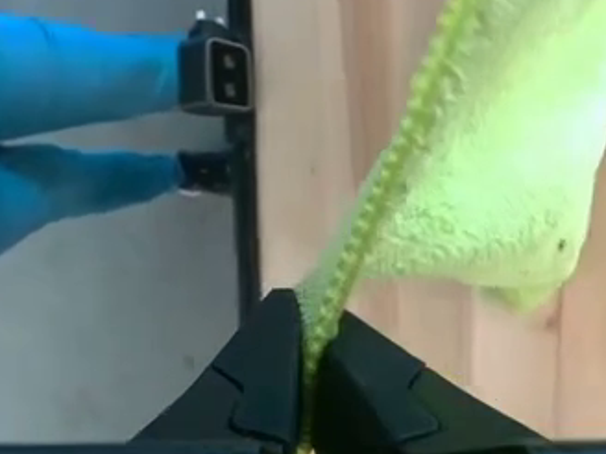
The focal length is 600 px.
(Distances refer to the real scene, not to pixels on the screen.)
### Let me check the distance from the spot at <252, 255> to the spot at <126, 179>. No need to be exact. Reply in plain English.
The direct distance between the spot at <252, 255> and the spot at <126, 179> works out to 812 mm.

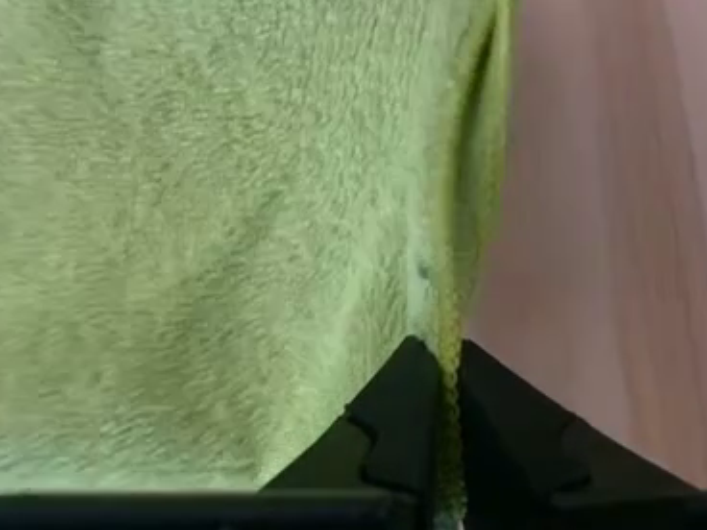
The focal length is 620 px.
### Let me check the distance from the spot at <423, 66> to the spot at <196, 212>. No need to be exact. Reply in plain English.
The direct distance between the spot at <423, 66> and the spot at <196, 212> works out to 67 mm.

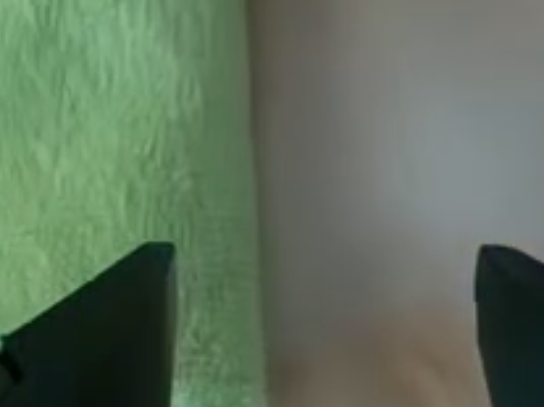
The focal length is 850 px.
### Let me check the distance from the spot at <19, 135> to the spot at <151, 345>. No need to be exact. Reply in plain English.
The direct distance between the spot at <19, 135> and the spot at <151, 345> works out to 93 mm.

